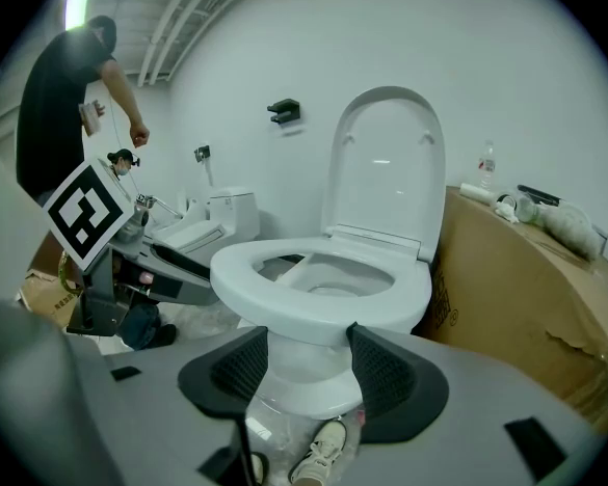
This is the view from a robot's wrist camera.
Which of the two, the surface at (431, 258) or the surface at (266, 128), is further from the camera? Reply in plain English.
The surface at (266, 128) is farther.
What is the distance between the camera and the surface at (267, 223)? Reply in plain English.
That's 1268 mm.
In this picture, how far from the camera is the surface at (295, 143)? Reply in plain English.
854 mm from the camera.
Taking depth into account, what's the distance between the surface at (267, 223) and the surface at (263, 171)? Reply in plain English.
Roughly 408 mm in a straight line.
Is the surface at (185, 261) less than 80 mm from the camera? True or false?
false
